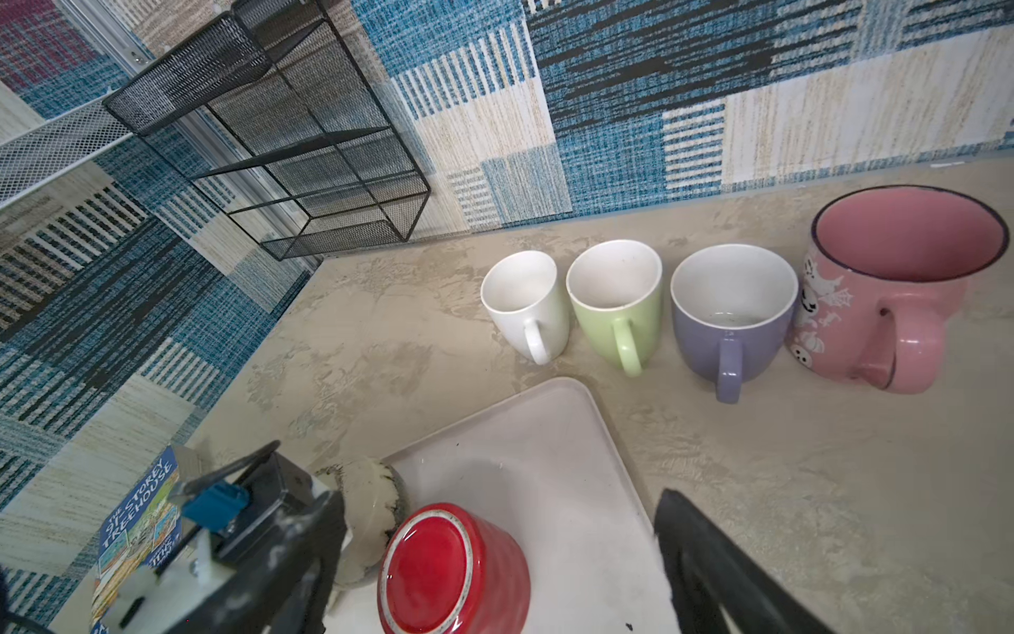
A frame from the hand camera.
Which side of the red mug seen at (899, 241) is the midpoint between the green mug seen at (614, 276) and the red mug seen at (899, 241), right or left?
left
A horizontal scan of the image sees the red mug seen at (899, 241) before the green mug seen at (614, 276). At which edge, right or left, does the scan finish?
left
